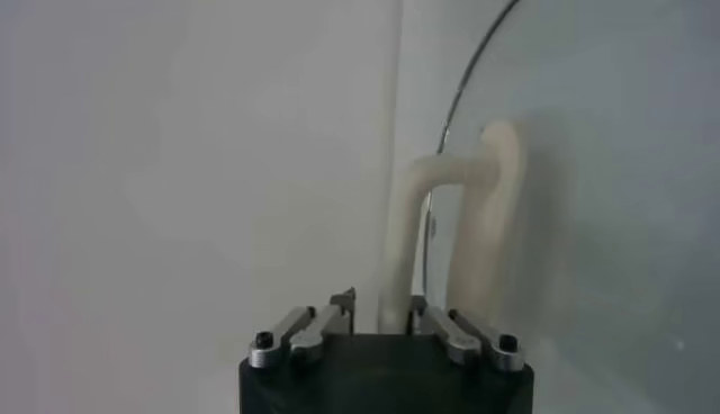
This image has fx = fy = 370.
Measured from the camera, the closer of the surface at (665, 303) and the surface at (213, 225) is the surface at (665, 303).
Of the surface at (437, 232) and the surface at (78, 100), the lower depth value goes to the surface at (437, 232).
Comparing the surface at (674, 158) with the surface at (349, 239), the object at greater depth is the surface at (349, 239).
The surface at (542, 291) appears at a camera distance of 17.4 cm.
